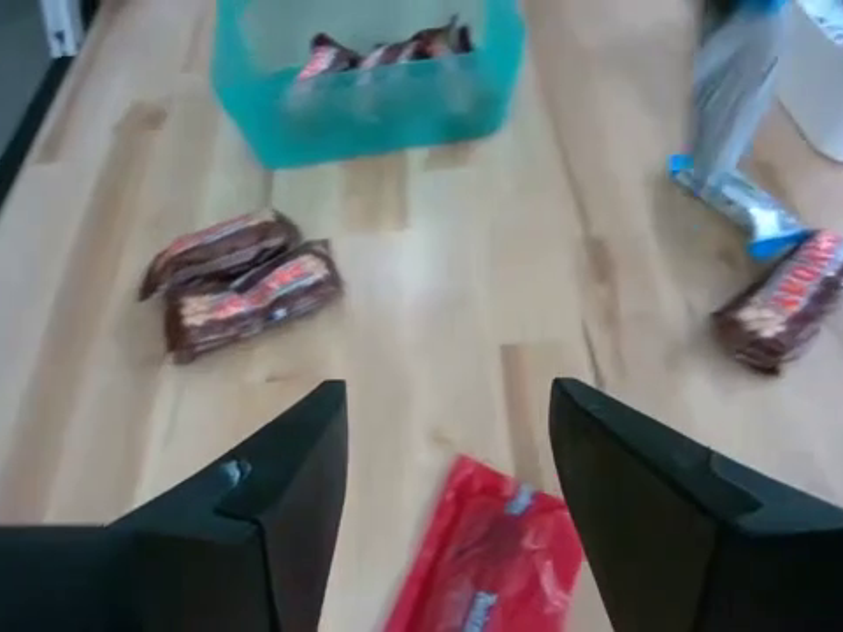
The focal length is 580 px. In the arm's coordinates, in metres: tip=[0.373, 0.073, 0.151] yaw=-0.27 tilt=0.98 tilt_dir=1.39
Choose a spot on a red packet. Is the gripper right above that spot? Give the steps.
Red packet: pixel (492, 562)
Going straight down, the gripper lands at: (486, 570)
Error right in the picture ≈ 0.003 m
Error up in the picture ≈ 0.004 m
Picture right, in the arm's axes = (cos(yaw), sin(yaw)) = (cos(-0.27), sin(-0.27)) = (0.964, -0.267)
Picture up, in the arm's axes = (-sin(yaw), cos(yaw)) = (0.267, 0.964)
Move = error right × picture right + error up × picture up = 0.003 × (0.964, -0.267) + 0.004 × (0.267, 0.964) = (0.004, 0.003) m
Goal = tip + move = (0.373, 0.073) + (0.004, 0.003) = (0.377, 0.076) m
Length of the move = √(0.004² + 0.003²) = 0.005 m
Lined up (within 0.02 m)? 0.005 < 0.02, so yes
